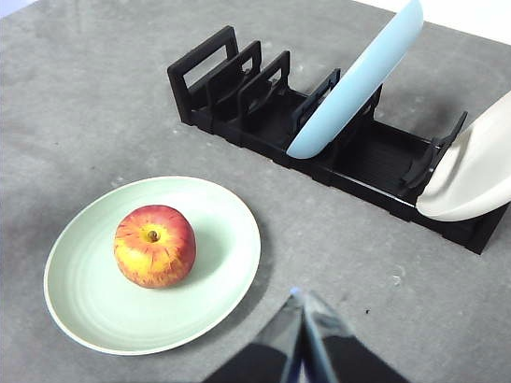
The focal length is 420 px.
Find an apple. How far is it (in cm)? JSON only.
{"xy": [153, 242], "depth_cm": 36.7}
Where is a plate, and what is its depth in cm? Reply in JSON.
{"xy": [116, 317], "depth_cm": 38.2}
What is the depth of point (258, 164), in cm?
50.6
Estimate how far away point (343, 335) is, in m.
0.101
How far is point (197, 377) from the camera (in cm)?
35.8
